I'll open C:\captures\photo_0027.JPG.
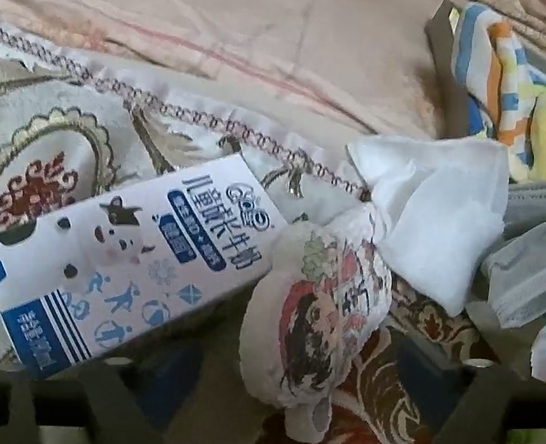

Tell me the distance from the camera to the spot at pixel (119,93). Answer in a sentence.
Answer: Its depth is about 21.6 cm.
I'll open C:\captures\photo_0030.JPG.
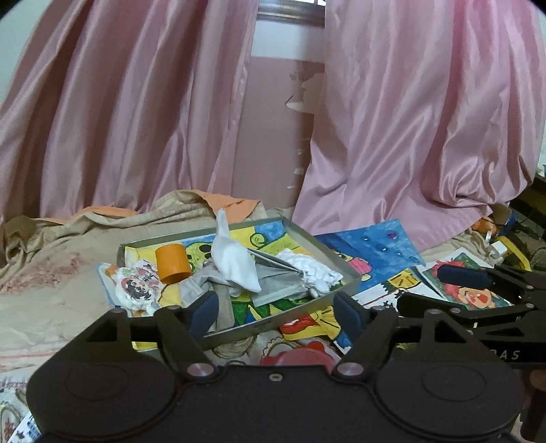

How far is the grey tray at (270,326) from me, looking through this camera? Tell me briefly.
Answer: 31.8 cm from the camera.
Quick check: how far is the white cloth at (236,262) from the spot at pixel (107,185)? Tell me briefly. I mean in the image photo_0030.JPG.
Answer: About 40.6 cm.
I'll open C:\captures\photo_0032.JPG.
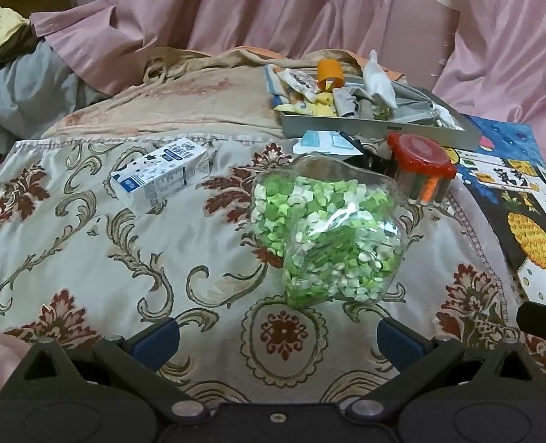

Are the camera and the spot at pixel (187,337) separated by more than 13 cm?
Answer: Yes
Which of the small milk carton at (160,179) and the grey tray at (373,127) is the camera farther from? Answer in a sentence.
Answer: That would be the grey tray.
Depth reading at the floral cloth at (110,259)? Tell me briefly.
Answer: 26.7 cm from the camera.
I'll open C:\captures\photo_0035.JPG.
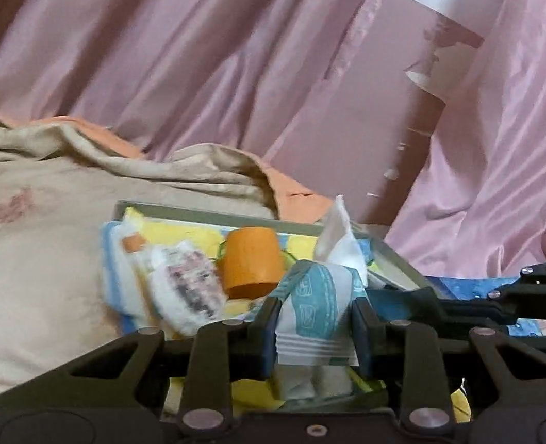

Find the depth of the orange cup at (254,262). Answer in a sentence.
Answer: I'd estimate 26.5 cm.
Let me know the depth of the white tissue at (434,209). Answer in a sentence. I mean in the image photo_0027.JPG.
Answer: The camera is 21.7 cm from the white tissue at (434,209).
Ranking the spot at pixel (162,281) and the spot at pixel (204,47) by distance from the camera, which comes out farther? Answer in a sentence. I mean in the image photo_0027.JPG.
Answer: I'd go with the spot at pixel (204,47).
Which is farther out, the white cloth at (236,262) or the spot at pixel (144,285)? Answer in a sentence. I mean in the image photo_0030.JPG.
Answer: The white cloth at (236,262) is deeper.
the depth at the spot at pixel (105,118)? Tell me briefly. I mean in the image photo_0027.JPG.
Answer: Approximately 20.3 cm.
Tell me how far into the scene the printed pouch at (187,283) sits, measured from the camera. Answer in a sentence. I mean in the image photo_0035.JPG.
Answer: It's roughly 23.1 cm from the lens.
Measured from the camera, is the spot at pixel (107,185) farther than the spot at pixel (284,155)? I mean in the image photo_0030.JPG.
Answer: No
